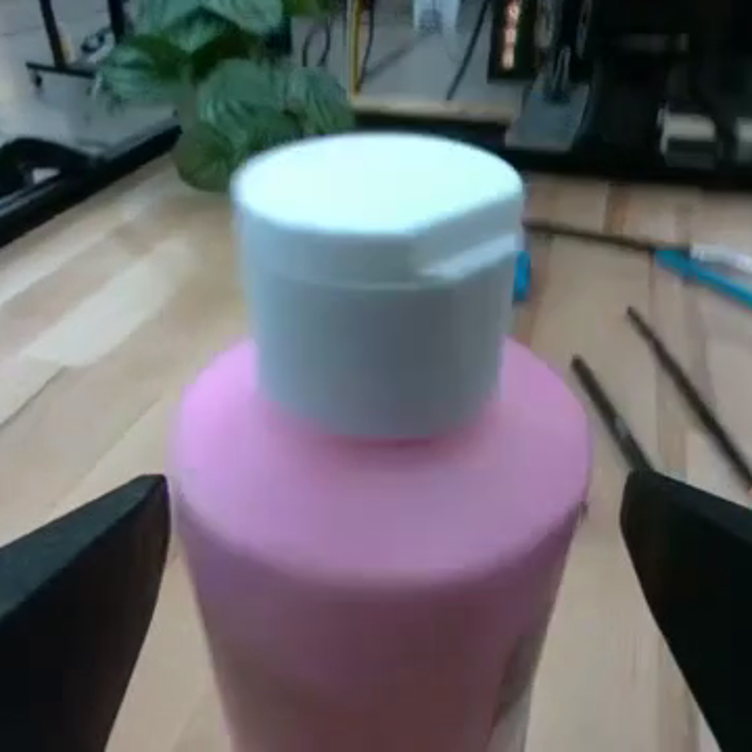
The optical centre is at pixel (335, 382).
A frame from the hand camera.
### Provide the 3D position vector of the pink paint bottle in the camera's frame, axes x right, y down, z forward, in inches.
(0.2, 0.3, 2.6)

